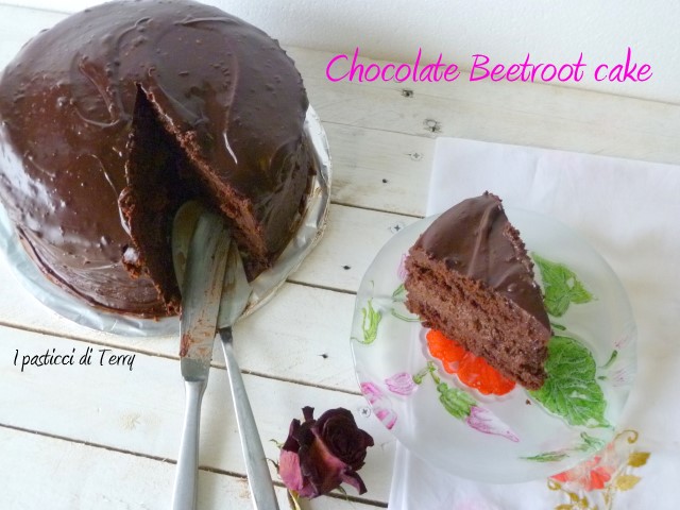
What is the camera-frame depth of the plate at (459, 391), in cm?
56.1
